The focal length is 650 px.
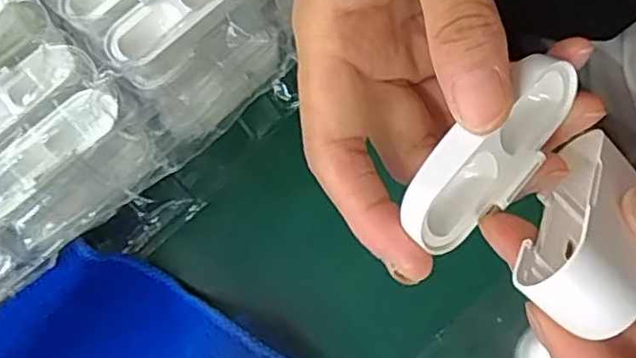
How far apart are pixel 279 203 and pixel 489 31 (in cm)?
17.3

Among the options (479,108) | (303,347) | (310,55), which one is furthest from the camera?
(303,347)

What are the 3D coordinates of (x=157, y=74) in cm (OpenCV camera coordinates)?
(-6.4, -4.3, 27.0)

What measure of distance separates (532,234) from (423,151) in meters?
0.04

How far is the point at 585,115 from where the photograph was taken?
0.18 metres

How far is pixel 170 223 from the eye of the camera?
1.037 ft

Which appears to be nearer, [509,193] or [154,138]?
[509,193]

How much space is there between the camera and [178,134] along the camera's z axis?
276mm

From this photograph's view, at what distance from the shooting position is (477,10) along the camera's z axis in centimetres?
16.5

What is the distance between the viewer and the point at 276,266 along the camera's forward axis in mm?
313

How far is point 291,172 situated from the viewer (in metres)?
0.32

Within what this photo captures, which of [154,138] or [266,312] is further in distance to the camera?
[266,312]

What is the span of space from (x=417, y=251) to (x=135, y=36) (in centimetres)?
15.4

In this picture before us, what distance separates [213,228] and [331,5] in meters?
0.16

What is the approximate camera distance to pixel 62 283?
0.28m

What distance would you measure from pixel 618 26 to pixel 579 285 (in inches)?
7.70

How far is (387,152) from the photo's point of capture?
7.79 inches

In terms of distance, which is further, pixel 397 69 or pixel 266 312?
pixel 266 312

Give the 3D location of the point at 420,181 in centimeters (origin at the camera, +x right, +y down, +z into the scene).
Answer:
(2.8, 0.0, 17.3)

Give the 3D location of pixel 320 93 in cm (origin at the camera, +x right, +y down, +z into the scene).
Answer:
(0.1, -2.5, 18.5)

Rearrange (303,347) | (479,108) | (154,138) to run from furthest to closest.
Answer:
(303,347) → (154,138) → (479,108)

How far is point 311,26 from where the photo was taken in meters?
0.19

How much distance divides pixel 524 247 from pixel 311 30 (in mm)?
85
